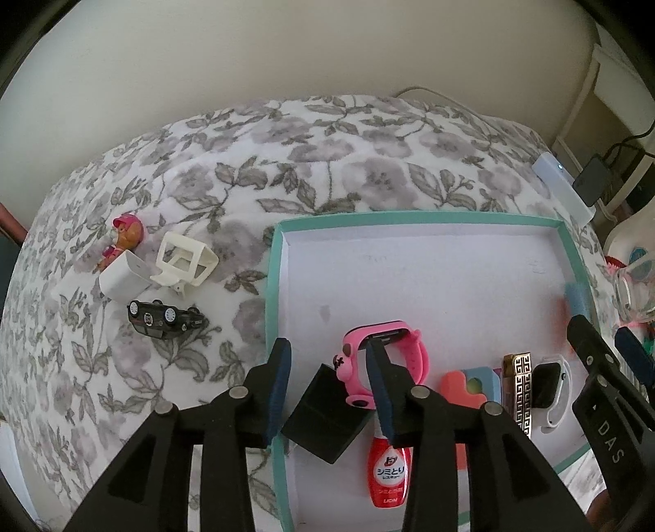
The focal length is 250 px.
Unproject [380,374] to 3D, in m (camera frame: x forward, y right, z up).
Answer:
(0.092, 0.021, -0.036)

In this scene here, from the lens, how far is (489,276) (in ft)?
0.598

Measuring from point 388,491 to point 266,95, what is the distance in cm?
51.0

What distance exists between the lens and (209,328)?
0.184 metres

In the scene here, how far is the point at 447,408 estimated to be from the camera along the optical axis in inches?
2.68

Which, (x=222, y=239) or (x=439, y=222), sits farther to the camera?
(x=222, y=239)

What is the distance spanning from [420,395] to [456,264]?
14.6 centimetres

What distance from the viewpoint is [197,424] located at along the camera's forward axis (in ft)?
0.213

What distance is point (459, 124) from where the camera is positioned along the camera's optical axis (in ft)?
0.907

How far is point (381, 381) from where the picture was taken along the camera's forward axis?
0.089m

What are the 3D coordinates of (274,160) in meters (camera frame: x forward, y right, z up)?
(0.253, -0.057, 0.134)

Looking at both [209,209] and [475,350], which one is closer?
[475,350]

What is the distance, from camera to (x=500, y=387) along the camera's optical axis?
0.125 m

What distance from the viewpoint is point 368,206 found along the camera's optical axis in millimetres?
220

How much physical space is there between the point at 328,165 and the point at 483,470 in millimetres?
263

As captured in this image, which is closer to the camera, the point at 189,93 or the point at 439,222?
the point at 439,222

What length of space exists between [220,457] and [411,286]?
0.552 feet

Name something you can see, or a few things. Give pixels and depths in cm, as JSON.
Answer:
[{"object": "black toy car", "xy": [163, 319], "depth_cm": 15.7}, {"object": "white charger block", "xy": [124, 280], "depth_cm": 17.1}, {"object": "pink watch", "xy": [403, 351], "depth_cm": 15.9}, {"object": "teal-rimmed tray", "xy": [273, 286], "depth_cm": 16.4}, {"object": "small red bottle", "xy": [389, 470], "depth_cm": 11.7}]
